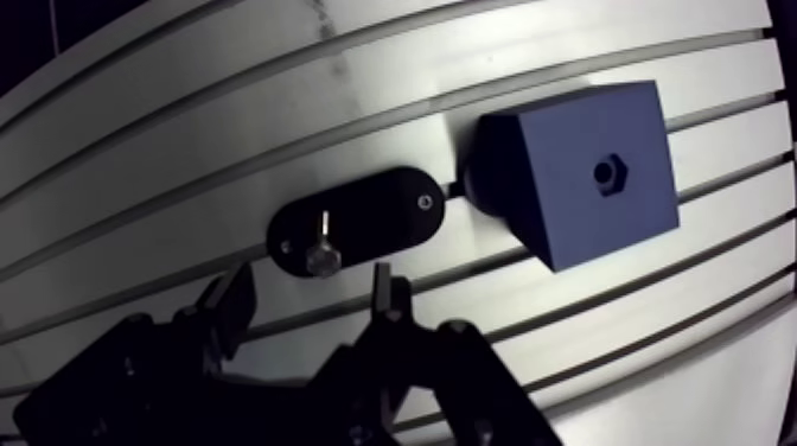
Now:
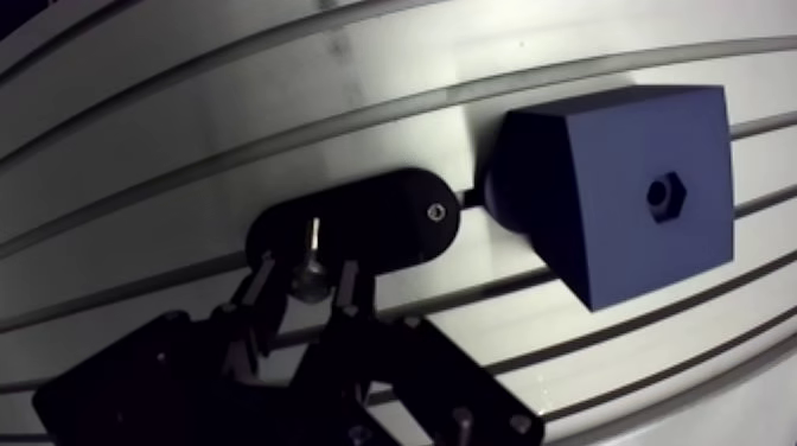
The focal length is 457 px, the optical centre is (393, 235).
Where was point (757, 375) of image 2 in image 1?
[733, 342]
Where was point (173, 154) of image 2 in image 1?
[201, 164]
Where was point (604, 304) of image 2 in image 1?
[563, 266]
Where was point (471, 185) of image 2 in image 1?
[454, 179]
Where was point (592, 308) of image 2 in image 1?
[555, 271]
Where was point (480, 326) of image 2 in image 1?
[470, 300]
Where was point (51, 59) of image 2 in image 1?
[87, 85]
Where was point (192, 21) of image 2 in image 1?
[214, 51]
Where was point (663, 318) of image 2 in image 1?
[635, 290]
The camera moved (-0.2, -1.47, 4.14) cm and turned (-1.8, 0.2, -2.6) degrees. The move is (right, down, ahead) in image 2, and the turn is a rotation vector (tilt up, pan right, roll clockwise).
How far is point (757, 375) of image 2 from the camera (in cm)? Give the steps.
Same point in image 1: (733, 342)
Lens distortion: too large to triangulate
Estimated depth ≈ 24.8 cm
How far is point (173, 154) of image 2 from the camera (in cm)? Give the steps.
Same point in image 1: (201, 164)
Lens distortion: too large to triangulate
Estimated depth ≈ 20.5 cm
